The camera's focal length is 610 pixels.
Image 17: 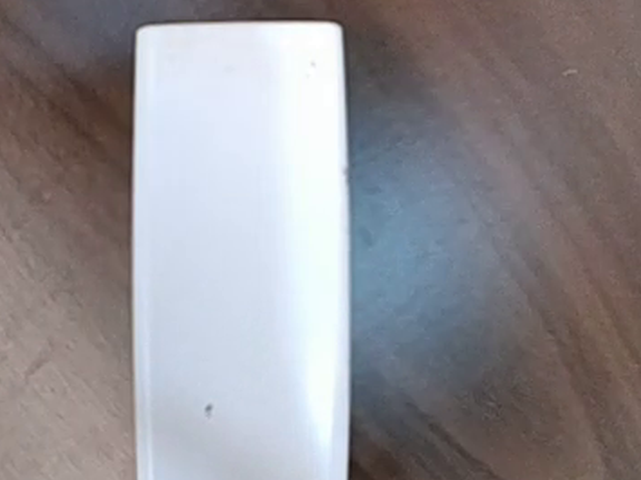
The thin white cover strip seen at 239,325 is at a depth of seventy-seven millimetres.
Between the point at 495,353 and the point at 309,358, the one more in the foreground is the point at 309,358.
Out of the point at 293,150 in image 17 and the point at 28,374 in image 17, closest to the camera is the point at 293,150 in image 17.
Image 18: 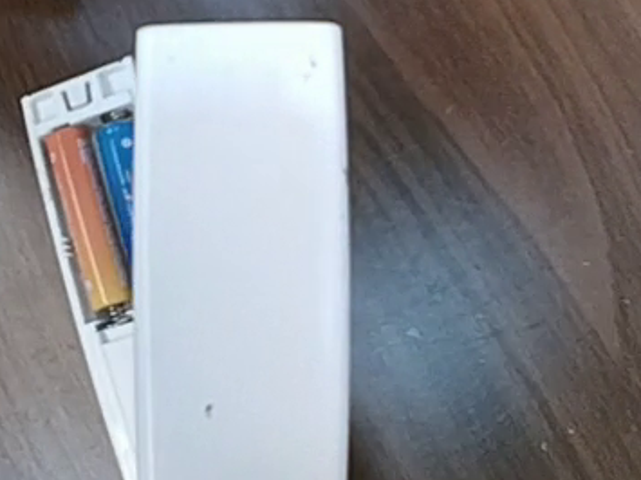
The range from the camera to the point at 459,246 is one hundred fifty-four millimetres.
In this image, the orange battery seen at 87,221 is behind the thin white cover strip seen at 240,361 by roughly fifty-one millimetres.
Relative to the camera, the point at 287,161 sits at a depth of seventy-nine millimetres.
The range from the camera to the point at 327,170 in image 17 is seventy-nine millimetres.
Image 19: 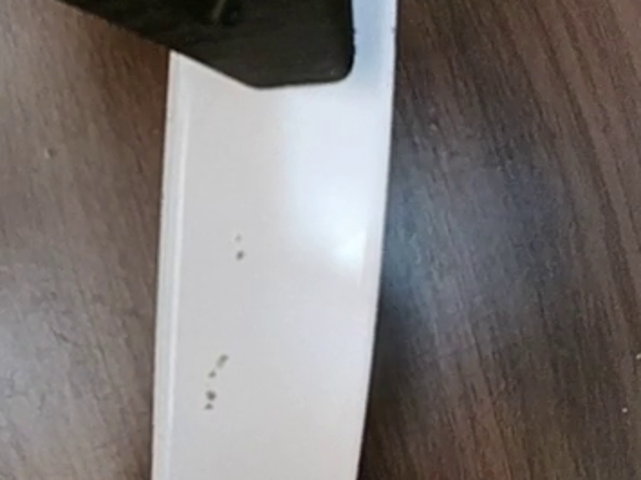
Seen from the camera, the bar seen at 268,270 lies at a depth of seventy-six millimetres.
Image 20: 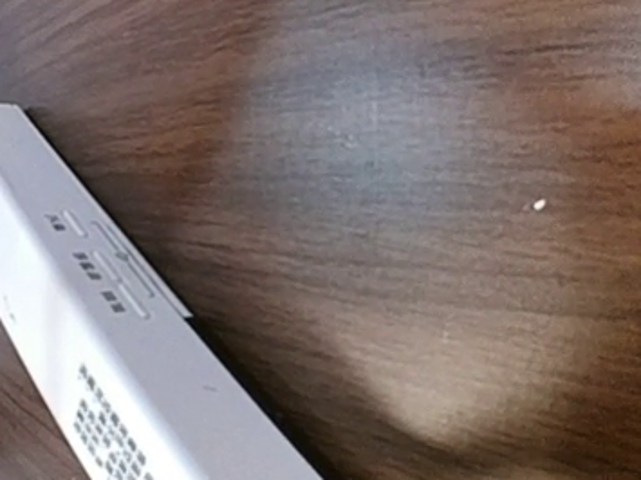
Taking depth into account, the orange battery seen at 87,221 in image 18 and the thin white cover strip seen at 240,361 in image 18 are sixty-nine millimetres apart.
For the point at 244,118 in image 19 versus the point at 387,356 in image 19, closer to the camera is the point at 244,118 in image 19.
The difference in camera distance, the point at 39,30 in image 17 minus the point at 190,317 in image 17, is thirty-eight millimetres.
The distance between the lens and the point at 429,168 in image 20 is eighty-seven millimetres.
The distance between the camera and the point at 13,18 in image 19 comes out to ninety-four millimetres.
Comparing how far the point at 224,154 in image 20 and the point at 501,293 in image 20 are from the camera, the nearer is the point at 501,293 in image 20.
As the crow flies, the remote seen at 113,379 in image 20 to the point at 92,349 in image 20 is eight millimetres.
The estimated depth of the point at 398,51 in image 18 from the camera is one hundred fifty-seven millimetres.
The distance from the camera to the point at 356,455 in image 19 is seventy-nine millimetres.
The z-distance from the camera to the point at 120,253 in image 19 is one hundred millimetres.
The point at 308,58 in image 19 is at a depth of sixty-six millimetres.
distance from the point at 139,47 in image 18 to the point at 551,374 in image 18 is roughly one hundred twenty-nine millimetres
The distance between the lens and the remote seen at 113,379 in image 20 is ninety-five millimetres.
